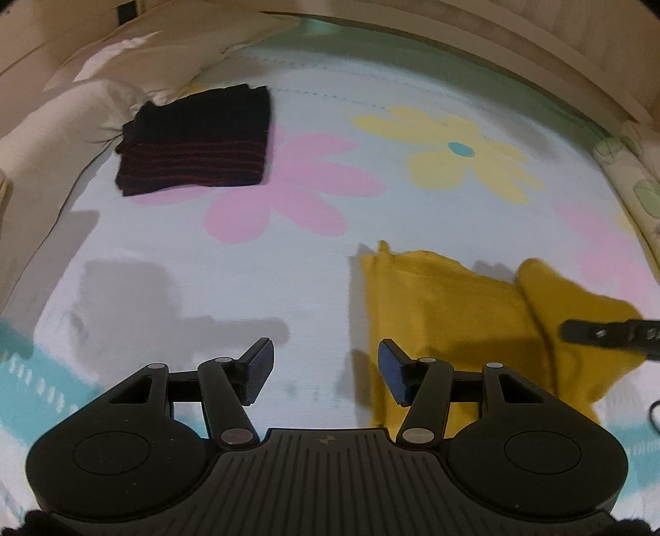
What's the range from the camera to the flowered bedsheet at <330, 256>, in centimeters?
Around 30.3 cm.
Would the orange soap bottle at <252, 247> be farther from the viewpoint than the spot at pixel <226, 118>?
Can't see any orange soap bottle.
